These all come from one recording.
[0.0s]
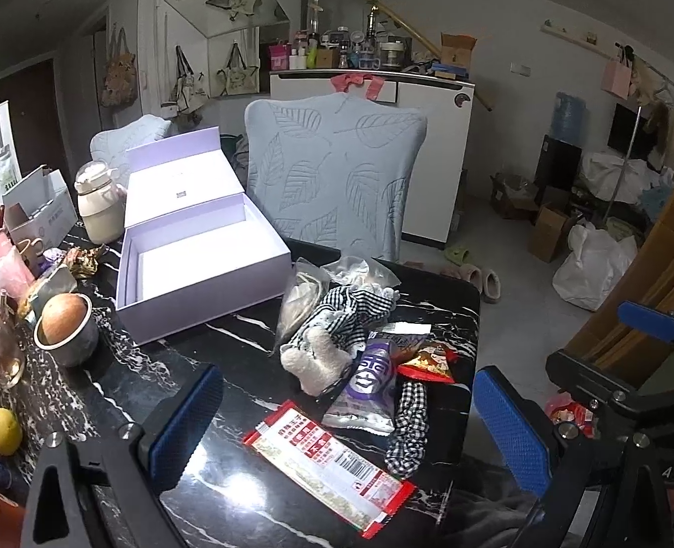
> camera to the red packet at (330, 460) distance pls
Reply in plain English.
It's about 21.1 cm away.
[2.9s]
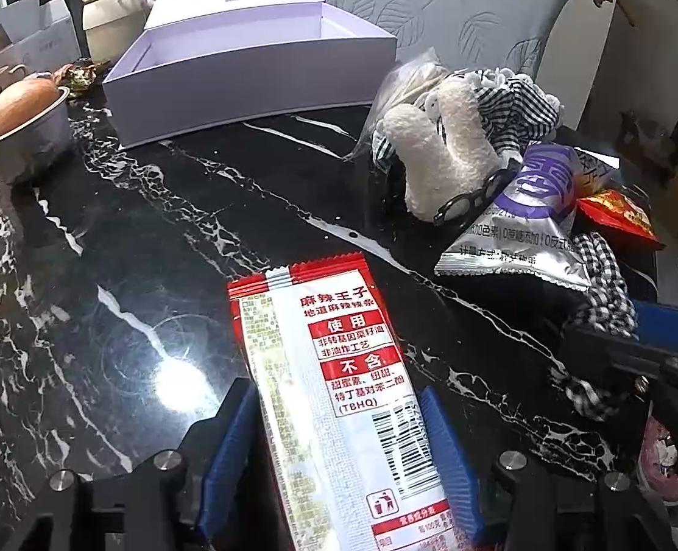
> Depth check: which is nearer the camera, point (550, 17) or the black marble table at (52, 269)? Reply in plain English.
I'd say the black marble table at (52, 269).
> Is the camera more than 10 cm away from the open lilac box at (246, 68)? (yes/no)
Yes
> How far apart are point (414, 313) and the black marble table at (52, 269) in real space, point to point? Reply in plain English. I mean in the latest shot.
~19.1 cm
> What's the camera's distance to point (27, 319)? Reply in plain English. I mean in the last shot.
The camera is 14.1 cm from point (27, 319).
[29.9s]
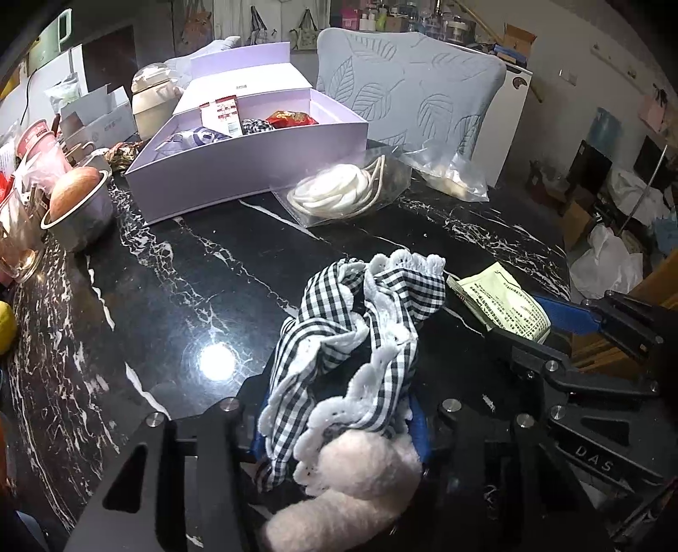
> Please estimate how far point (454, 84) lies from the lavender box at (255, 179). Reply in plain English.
approx 48.2 cm
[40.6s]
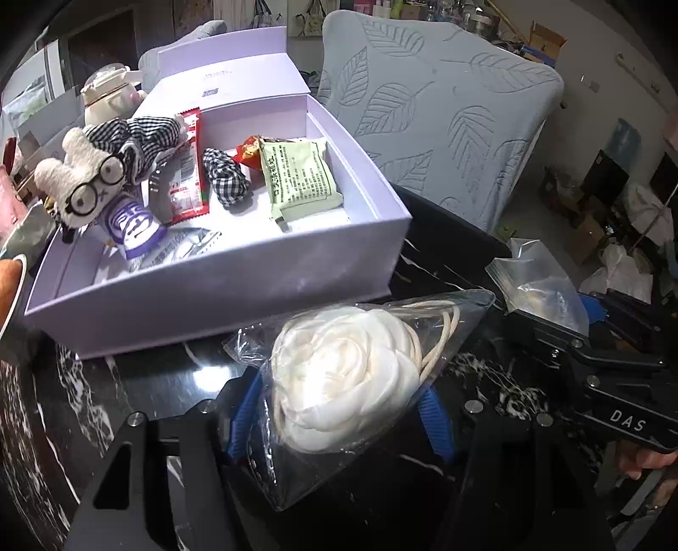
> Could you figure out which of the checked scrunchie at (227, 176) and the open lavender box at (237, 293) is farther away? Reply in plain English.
That would be the checked scrunchie.
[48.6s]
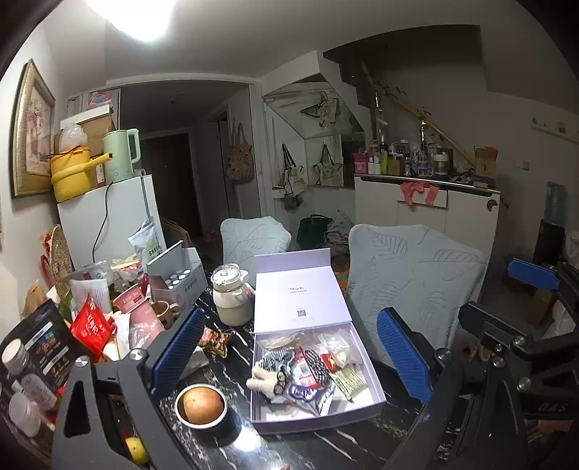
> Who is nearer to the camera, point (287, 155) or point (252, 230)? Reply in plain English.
Point (252, 230) is closest.
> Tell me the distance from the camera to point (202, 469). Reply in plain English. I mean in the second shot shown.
Depth: 7.1 cm.
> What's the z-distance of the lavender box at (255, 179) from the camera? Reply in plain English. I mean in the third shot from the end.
I'd say 20.5 cm.
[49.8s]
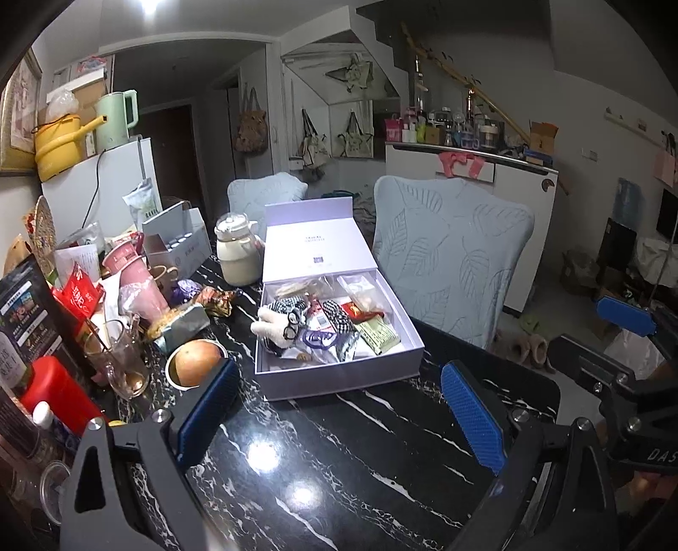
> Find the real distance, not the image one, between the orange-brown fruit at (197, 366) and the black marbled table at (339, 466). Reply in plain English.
roughly 21.2 cm
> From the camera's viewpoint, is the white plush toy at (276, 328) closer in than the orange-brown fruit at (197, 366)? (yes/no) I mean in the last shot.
No
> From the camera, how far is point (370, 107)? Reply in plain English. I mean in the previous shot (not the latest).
Around 169.1 cm.
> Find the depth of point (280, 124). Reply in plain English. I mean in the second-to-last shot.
Roughly 200.3 cm from the viewpoint.
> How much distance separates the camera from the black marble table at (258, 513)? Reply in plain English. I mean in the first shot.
Somewhere near 17.8 cm.
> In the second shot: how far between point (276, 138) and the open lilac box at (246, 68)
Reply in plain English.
5.8 cm or so.
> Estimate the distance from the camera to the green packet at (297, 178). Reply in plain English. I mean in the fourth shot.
Somewhere near 17.1 cm.
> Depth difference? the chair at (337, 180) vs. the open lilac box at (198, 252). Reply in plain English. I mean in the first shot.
Looks like 22.0 cm.
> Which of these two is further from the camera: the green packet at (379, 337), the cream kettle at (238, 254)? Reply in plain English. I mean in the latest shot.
It would be the cream kettle.
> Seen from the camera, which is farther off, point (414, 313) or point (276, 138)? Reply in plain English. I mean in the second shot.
Point (276, 138), I'd say.
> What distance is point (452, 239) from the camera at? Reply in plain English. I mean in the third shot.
Around 19.0 cm.
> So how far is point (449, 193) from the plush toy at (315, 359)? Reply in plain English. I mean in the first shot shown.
Around 156.7 cm.
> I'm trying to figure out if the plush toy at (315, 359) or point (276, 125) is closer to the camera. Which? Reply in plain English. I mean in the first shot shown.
The closer one is the plush toy at (315, 359).
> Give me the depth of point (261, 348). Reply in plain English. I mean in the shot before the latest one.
46.1 cm from the camera.
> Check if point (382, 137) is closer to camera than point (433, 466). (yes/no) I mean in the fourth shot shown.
No
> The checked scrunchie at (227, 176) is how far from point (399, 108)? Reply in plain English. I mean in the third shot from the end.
35.2 cm
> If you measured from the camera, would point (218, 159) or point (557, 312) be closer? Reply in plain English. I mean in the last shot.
Point (557, 312) is closer.
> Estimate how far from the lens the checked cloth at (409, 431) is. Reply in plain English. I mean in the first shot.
Around 21.6 cm.
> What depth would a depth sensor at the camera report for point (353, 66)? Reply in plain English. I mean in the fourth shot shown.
Roughly 35.2 cm.
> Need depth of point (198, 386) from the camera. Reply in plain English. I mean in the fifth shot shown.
Point (198, 386) sits about 32.0 cm away.
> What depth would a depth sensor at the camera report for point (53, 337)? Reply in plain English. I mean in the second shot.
Estimated at 13.6 cm.
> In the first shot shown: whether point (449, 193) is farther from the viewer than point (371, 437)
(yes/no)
Yes
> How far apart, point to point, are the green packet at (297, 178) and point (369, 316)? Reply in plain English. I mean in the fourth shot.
Approximately 11.9 cm.
